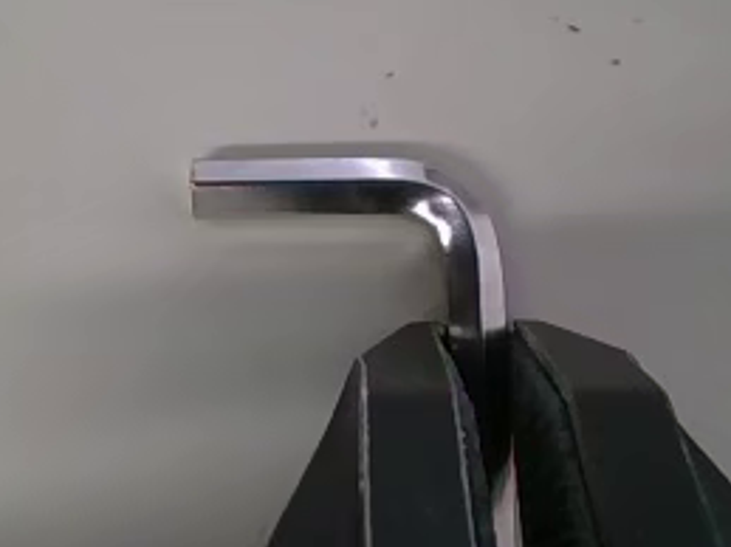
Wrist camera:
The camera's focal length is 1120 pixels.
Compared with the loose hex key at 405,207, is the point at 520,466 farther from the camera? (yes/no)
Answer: no
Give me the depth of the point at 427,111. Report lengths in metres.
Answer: 0.109 metres
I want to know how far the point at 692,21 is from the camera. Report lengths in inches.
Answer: 4.4 inches
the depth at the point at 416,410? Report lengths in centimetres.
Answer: 7.6 centimetres
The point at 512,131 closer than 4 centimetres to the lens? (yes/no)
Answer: no
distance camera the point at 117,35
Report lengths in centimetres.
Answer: 10.8 centimetres
